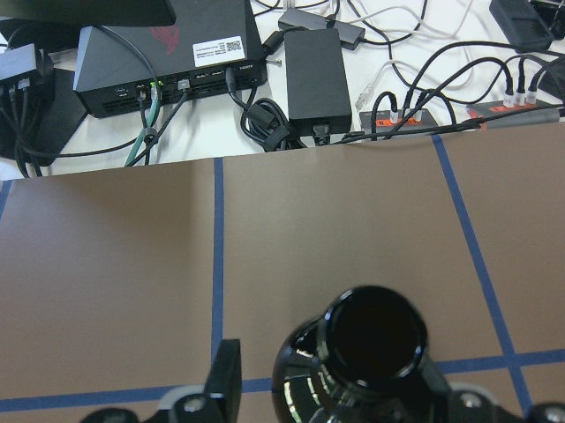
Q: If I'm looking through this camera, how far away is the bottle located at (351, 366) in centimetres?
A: 11.1 centimeters.
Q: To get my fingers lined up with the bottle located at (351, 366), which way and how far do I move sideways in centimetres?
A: Right by 0.6 centimeters.
